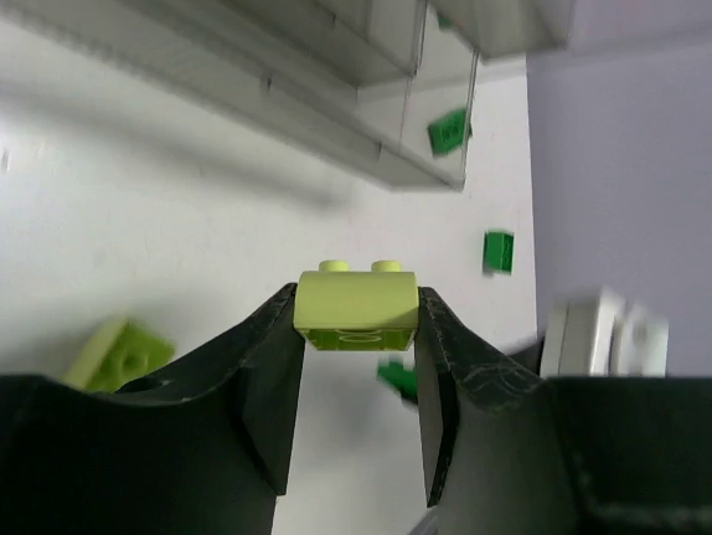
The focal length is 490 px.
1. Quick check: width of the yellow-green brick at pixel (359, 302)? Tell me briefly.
Around 3.2 cm across.
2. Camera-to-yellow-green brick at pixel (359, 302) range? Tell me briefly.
About 12.7 cm.
